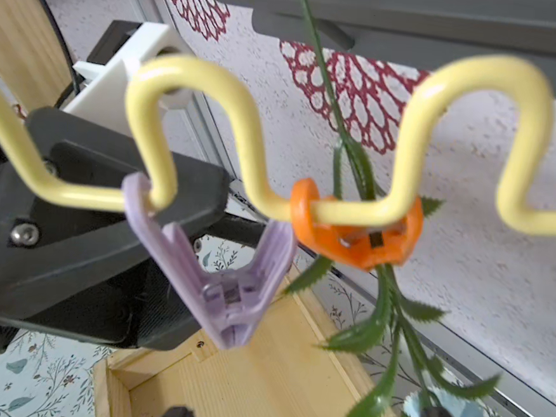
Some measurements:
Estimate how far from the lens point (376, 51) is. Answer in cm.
17.7 cm
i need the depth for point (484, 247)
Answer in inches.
14.0 in
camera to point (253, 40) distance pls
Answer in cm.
47.6 cm
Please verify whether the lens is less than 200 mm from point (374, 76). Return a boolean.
false
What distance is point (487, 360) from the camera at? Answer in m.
0.419 m
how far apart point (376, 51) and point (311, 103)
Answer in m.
0.276 m
